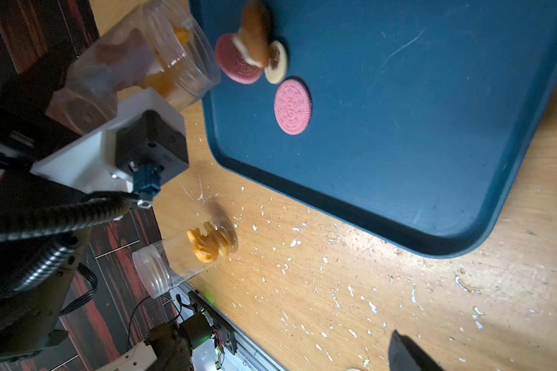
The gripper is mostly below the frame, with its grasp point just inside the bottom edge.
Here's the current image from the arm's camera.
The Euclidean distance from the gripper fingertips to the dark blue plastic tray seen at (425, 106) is 15.0 cm.
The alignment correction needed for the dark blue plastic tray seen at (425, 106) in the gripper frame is 8.4 cm to the right and 7.4 cm up.
